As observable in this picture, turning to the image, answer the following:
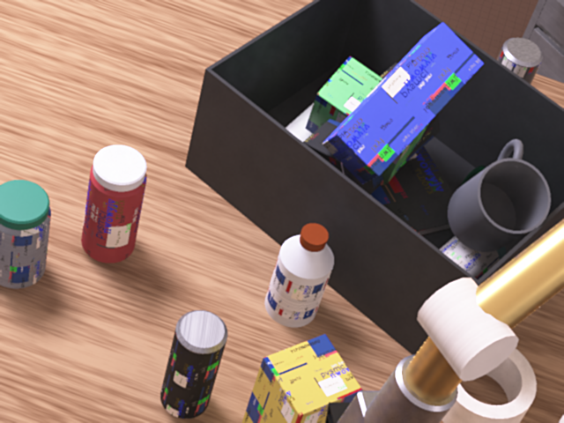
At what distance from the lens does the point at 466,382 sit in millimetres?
1576

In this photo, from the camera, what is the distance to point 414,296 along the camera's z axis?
1.529 meters

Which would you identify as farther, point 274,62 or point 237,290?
point 274,62

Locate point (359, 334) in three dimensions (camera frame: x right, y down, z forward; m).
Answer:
(0.089, 0.142, 1.590)

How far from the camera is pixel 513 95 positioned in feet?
5.536

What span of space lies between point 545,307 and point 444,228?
15.7 centimetres

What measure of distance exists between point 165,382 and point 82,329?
0.131m

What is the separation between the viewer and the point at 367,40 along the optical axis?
1.808 metres

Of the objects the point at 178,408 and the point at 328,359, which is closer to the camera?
the point at 328,359

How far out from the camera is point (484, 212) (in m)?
1.507

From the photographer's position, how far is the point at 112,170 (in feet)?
4.876

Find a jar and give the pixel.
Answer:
(114,204)

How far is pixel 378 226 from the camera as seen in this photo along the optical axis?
1.510 meters

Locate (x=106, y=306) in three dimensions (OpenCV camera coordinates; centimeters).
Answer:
(-19.7, 10.6, 154.7)

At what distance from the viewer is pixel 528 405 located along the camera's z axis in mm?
1512

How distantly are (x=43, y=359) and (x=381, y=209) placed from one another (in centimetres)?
39.8

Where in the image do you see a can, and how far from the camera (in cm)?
[193, 364], 139.0 cm

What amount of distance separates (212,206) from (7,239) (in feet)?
0.962

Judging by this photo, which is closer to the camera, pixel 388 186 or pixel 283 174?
pixel 283 174
